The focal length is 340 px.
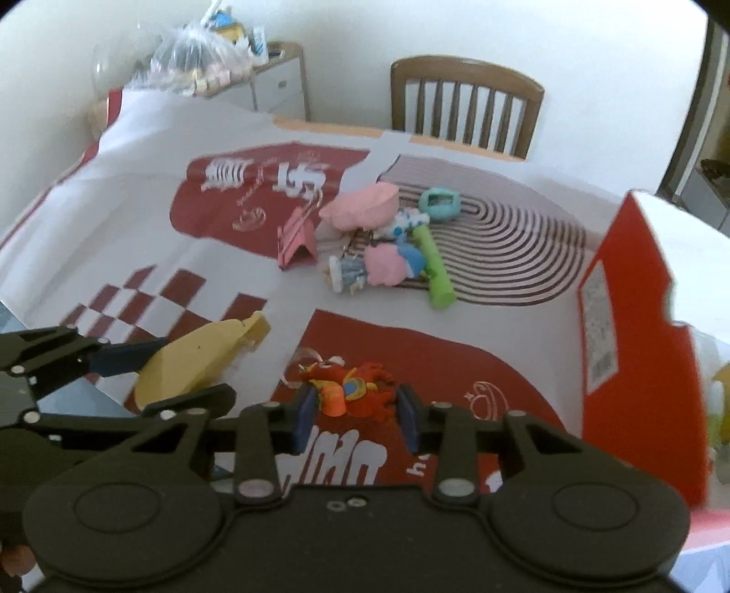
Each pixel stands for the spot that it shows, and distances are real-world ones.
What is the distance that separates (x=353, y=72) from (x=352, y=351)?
1039mm

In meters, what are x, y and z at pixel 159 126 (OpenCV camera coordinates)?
(-0.391, -0.364, 0.511)

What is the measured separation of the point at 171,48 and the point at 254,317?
0.804 metres

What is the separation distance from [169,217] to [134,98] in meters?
0.455

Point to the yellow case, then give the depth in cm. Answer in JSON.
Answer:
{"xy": [191, 365], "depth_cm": 16.0}

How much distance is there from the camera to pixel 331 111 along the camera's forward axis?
1031mm

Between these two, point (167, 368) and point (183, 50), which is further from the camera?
point (183, 50)

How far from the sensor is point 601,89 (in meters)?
0.644

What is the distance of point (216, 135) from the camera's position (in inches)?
18.14

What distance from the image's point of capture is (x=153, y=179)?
0.392 meters

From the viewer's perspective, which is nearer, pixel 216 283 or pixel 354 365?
pixel 354 365

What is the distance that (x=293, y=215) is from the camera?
0.286 m

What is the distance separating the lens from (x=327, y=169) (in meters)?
0.338

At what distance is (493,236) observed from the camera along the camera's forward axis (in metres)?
0.285

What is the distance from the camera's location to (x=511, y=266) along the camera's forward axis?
0.267 m

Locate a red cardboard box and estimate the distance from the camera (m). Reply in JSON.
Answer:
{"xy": [638, 319], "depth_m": 0.146}

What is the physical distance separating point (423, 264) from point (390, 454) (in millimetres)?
136

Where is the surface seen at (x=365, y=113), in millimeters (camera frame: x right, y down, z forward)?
(22, -664, 1004)

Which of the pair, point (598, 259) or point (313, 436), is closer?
point (313, 436)
